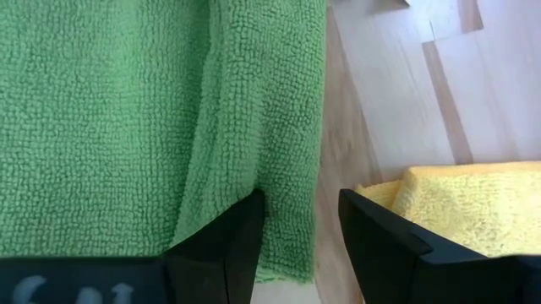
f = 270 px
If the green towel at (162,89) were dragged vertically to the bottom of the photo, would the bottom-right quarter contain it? No
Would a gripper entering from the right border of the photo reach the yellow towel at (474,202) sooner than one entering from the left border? Yes
